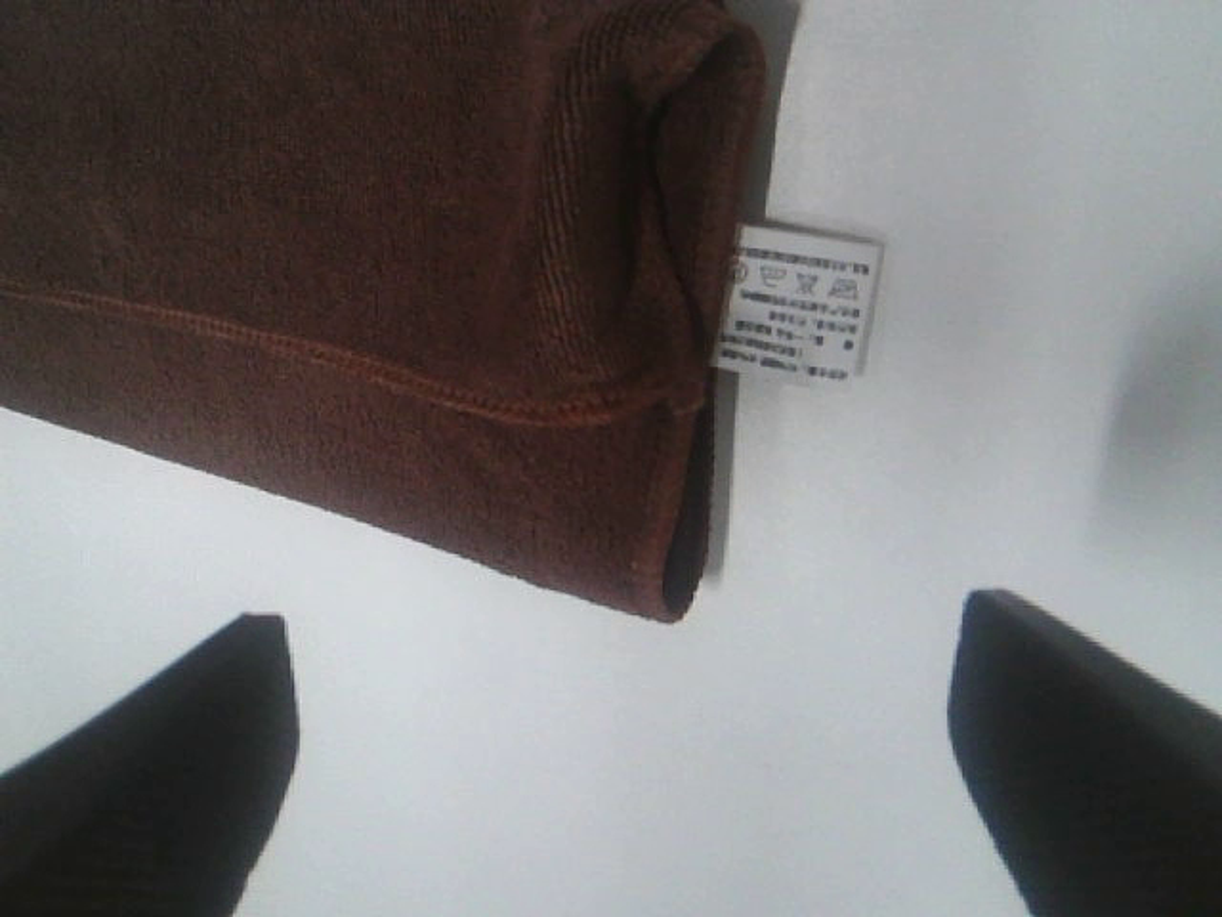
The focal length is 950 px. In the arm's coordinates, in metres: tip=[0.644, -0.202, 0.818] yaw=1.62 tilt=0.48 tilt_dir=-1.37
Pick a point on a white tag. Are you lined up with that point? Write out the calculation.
White tag: pixel (799, 310)
Going straight down, the gripper lands at: (777, 451)
Gap right in the picture: about 0.001 m
Gap up in the picture: about 0.027 m
Picture right, in the arm's axes = (cos(yaw), sin(yaw)) = (cos(1.62), sin(1.62)) = (-0.049, 0.999)
Picture up, in the arm's axes = (-sin(yaw), cos(yaw)) = (-0.999, -0.049)
Move = gap right * picture right + gap up * picture up = 0.001 * (-0.049, 0.999) + 0.027 * (-0.999, -0.049) = (-0.027, 0.000) m
New position = tip + move = (0.644, -0.202) + (-0.027, 0.000) = (0.617, -0.202) m
Length of the move = sqrt((-0.027)^2 + 0.000^2) = 0.027 m
Lined up (within 0.02 m)? 0.027 >= 0.02, so no
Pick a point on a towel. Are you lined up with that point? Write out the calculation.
Towel: pixel (375, 262)
Going straight down, the gripper lands at: (777, 451)
Gap right in the picture: about -0.081 m
Gap up in the picture: about 0.028 m
Picture right, in the arm's axes = (cos(yaw), sin(yaw)) = (cos(1.62), sin(1.62)) = (-0.049, 0.999)
Picture up, in the arm's axes = (-sin(yaw), cos(yaw)) = (-0.999, -0.049)
Move = gap right * picture right + gap up * picture up = -0.081 * (-0.049, 0.999) + 0.028 * (-0.999, -0.049) = (-0.024, -0.082) m
New position = tip + move = (0.644, -0.202) + (-0.024, -0.082) = (0.620, -0.284) m
Length of the move = sqrt((-0.024)^2 + (-0.082)^2) = 0.085 m
Lined up (within 0.02 m)? 0.085 >= 0.02, so no
